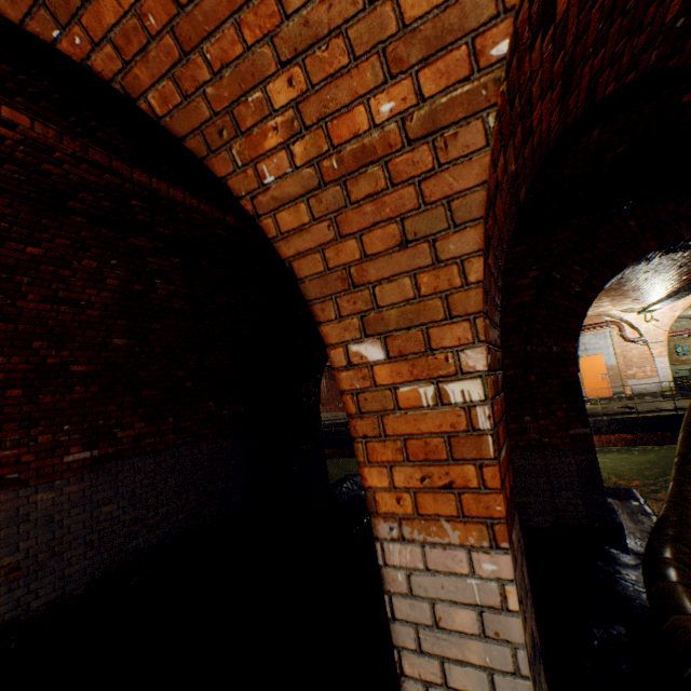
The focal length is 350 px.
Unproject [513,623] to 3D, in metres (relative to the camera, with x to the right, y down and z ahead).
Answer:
(0.52, 0.86, 1.07)

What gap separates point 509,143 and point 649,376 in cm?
2039

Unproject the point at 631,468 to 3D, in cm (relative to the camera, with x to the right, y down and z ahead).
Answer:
(1205, 517, 1458)

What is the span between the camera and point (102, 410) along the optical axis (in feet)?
15.1

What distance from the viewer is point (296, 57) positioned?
1.08 m

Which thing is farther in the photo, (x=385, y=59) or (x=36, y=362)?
(x=36, y=362)

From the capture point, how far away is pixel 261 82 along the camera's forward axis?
115 centimetres

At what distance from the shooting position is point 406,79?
1012 mm

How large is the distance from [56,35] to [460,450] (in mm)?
2055

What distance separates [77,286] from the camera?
3883 mm

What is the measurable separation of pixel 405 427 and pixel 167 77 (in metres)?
1.51

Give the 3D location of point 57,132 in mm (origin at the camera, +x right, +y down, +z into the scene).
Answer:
(-1944, -1441, 2334)

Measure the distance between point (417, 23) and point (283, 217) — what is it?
2.29 feet

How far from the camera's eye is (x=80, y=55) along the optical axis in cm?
128

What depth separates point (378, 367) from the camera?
127 centimetres

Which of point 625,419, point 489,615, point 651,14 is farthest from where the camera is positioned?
point 625,419

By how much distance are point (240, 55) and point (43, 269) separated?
12.0 ft

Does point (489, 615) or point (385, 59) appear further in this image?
point (489, 615)

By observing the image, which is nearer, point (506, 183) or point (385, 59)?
point (385, 59)

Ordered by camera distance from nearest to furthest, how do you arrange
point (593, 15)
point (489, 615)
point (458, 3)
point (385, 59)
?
point (458, 3) < point (385, 59) < point (489, 615) < point (593, 15)

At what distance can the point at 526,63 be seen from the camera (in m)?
1.08

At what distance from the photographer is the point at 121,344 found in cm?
466

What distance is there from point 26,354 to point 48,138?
105 inches
